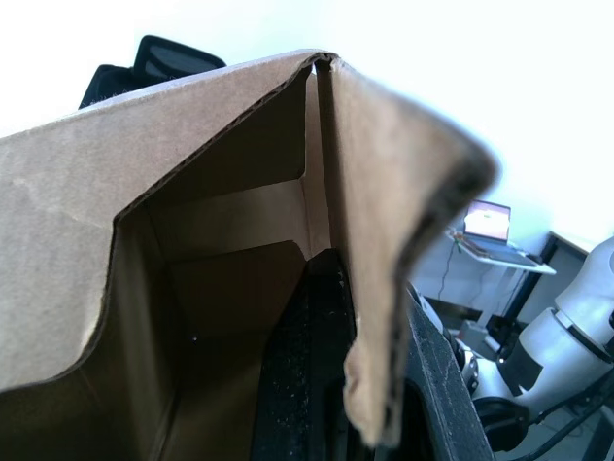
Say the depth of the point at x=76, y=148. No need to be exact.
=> Depth: 6 cm.
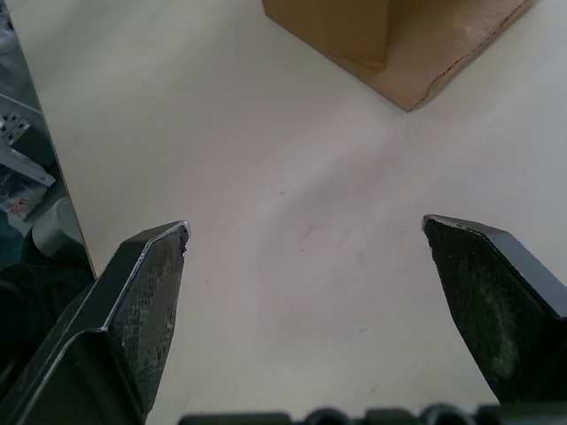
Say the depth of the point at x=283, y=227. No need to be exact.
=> Depth: 17 cm.
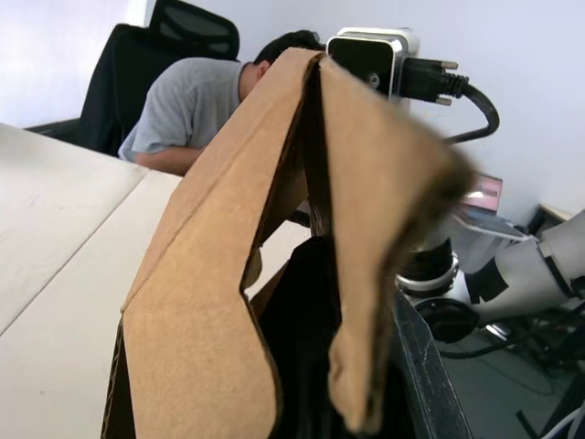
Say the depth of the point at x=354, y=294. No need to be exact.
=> Depth: 6 cm.
